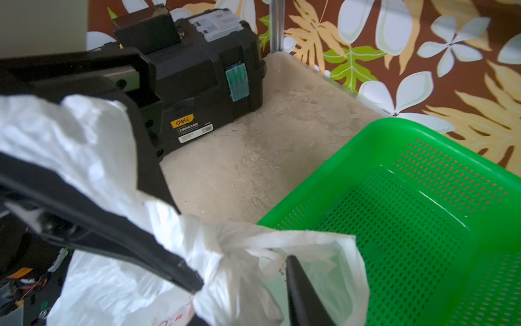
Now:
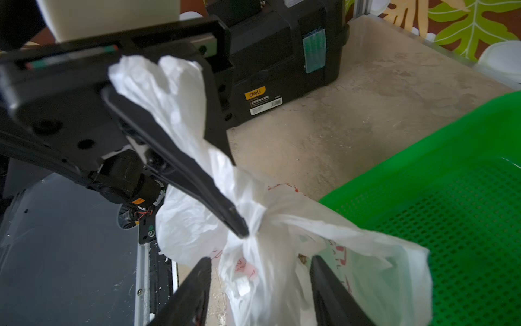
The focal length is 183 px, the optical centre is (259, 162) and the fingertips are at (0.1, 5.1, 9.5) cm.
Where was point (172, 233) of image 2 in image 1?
[81, 324]
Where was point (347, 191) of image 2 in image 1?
[282, 209]
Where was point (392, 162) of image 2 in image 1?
[314, 176]
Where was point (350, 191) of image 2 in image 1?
[285, 208]
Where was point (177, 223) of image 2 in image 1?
[88, 307]
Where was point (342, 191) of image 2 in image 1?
[278, 210]
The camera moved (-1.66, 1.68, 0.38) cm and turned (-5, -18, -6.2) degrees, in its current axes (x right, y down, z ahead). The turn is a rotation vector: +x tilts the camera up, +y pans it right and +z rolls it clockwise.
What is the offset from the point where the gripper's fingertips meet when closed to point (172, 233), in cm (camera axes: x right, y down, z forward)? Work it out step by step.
Same point in image 1: (81, 324)
Lens distortion: small, but non-square pixels can throw off triangulation
Estimated depth ~ 13.7 cm
Right of the camera ~ -6.5 cm
Down from the camera ~ 4.9 cm
From the fingertips = (right, down, depth) - fingertips = (-6.5, 4.9, 13.7) - (0.1, 5.1, 9.5) = (-6.6, -0.2, 4.2) cm
Between the fingers? no
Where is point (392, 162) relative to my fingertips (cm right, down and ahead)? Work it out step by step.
Same point in image 1: (314, 176)
Lens distortion: small
Corrected for the turn = (314, 176) rotated by (5, 18, 6.2) degrees = (384, 171)
Disparity in y = 171 - 162 = 9 px, too small to triangulate
Estimated depth ~ 23.9 cm
Right of the camera = (x - centre x) * depth / focal length = (392 - 259) * 23.9 / 183 = 17.4 cm
Down from the camera = (y - centre y) * depth / focal length = (162 - 162) * 23.9 / 183 = 0.0 cm
From the fingertips = (right, down, depth) - fingertips = (17.4, 0.0, 23.9) - (0.1, 5.1, 9.5) = (17.3, -5.1, 14.4) cm
Between the fingers? no
